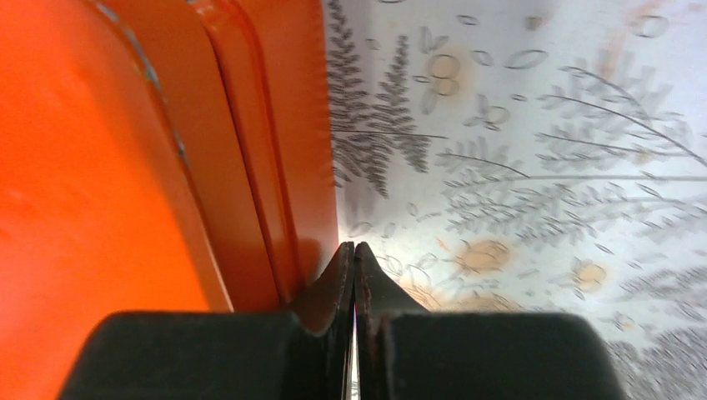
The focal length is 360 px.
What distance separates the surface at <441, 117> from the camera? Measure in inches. 4.9 in
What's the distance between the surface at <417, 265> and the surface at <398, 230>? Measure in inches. 0.9 in
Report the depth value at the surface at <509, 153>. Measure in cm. 12.7 cm
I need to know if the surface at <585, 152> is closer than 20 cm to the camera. yes
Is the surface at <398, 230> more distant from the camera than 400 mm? no
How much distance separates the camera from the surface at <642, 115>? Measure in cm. 11.3 cm
